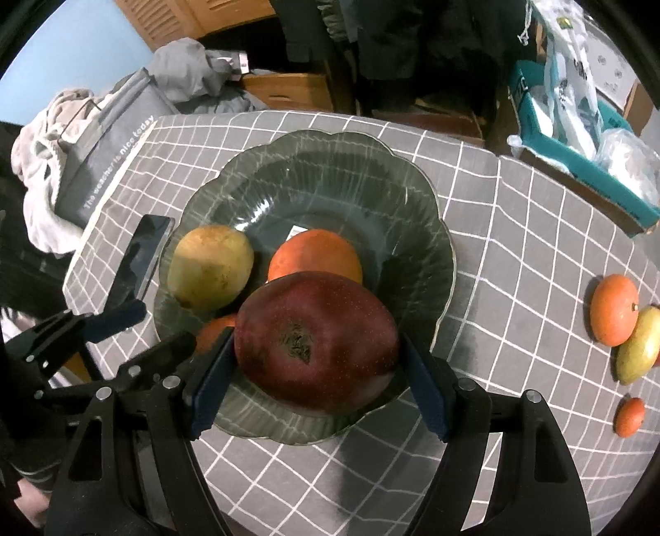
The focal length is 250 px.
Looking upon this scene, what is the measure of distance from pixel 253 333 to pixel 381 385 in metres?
0.055

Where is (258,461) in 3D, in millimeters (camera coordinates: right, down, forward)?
(-51, 162, 162)

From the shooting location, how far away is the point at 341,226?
0.704 ft

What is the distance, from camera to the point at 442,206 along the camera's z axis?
7.54 inches

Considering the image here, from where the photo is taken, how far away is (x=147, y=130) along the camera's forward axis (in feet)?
1.206

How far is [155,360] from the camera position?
10.6 centimetres

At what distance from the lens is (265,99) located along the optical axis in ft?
2.337

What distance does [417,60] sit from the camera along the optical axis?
31.9 centimetres

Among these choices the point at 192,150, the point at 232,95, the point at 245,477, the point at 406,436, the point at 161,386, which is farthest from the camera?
the point at 232,95

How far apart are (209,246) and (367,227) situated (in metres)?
0.126

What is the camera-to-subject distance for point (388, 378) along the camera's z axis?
0.315ft

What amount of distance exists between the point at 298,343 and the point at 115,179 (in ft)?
1.643

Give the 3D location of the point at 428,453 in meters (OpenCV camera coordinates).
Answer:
(0.075, 0.127, 0.127)

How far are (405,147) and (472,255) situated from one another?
0.119 m

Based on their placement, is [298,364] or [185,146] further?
[185,146]

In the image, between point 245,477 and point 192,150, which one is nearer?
point 245,477

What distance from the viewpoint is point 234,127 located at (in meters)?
0.288

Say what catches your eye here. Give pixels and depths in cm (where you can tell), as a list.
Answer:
- big dark red mango (316, 342): 8.5 cm
- small red-orange fruit (213, 330)
- yellow-green mango (210, 266): 18.0 cm
- small orange fruit (629, 417)
- yellow mango (637, 351)
- dark green glass plate (421, 215)
